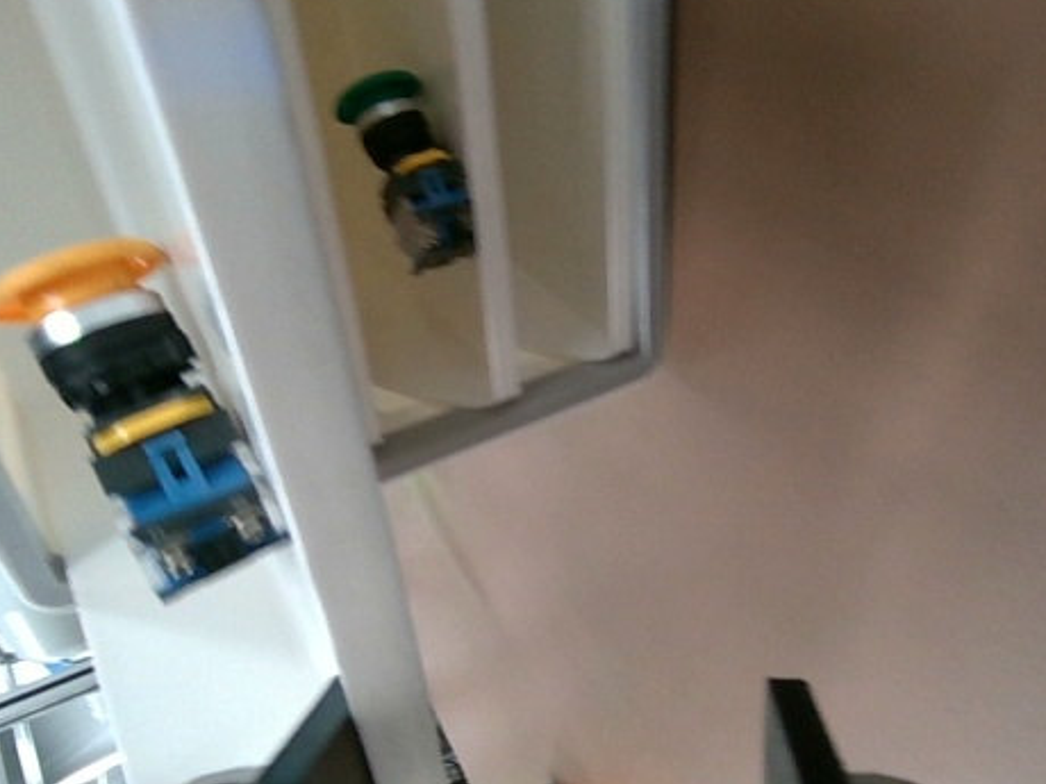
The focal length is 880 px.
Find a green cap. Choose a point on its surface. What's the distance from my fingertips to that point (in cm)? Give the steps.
Where the fingertips would meet: at (570, 745), depth ≈ 16.4 cm
Green cap: at (374, 89), depth ≈ 36.1 cm
Ahead = object depth - fingertip depth = 36.1 - 16.4 = 19.7 cm
Right of the fingertips ≈ -9.3 cm
Down from the fingertips ≈ -19.5 cm
Straight-line distance = sqrt(ahead^2 + right^2 + down^2) = sqrt(19.7^2 + (-9.3)^2 + (-19.5)^2) = 29.2 cm
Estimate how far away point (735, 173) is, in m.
0.36
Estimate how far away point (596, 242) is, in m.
0.42
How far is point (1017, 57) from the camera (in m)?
0.24
